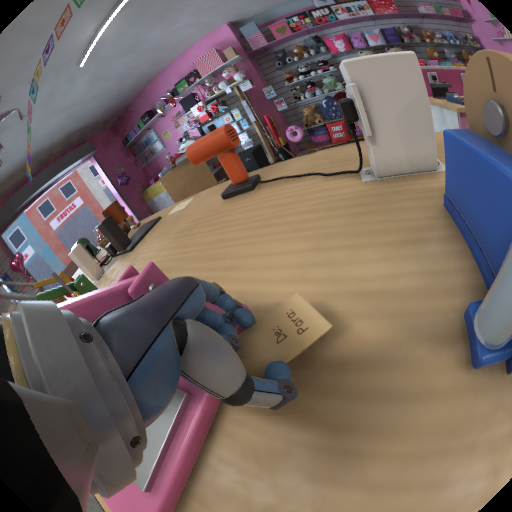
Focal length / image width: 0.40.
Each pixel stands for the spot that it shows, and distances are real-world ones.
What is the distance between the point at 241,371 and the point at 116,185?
591.5 centimetres

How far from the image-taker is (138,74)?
234.7 centimetres

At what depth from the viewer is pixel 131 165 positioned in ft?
15.330

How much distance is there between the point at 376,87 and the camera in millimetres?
179

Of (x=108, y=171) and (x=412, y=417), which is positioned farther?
(x=108, y=171)

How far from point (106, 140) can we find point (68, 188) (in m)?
7.257

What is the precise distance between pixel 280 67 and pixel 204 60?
135.7 cm

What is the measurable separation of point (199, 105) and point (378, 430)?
389.8 cm

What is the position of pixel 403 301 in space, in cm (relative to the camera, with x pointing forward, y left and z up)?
(13.7, -12.4, -3.8)

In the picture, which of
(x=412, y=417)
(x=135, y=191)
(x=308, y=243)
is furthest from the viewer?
(x=135, y=191)

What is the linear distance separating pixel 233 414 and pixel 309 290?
136mm

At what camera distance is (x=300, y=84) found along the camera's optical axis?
110.26 inches

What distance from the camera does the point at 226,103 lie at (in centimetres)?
276.8

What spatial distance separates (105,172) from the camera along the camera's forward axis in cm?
394.9

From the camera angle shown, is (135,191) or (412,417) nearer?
(412,417)

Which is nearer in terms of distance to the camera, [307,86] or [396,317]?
[396,317]

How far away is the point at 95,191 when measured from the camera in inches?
356.64

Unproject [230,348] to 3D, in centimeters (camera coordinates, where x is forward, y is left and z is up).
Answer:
(8.2, 1.1, -4.0)

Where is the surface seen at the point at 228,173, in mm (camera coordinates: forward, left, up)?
(481, 69, 207)

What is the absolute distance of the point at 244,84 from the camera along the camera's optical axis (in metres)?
2.460

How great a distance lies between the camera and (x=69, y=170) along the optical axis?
10.168 ft

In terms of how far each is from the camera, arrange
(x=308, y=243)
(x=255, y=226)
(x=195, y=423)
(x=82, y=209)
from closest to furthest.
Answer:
(x=195, y=423) → (x=308, y=243) → (x=255, y=226) → (x=82, y=209)

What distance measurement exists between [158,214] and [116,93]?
13.836ft
